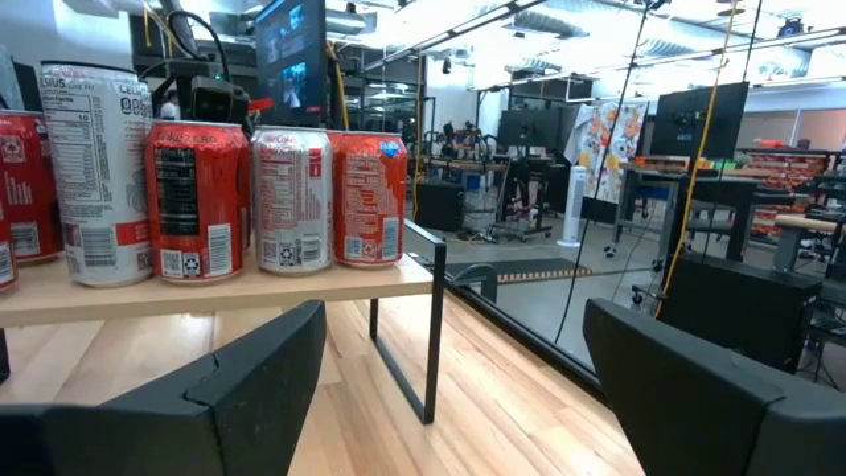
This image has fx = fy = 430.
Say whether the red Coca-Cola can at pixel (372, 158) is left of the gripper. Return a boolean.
true
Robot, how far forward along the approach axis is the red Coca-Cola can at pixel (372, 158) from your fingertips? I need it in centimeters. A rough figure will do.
approx. 27 cm
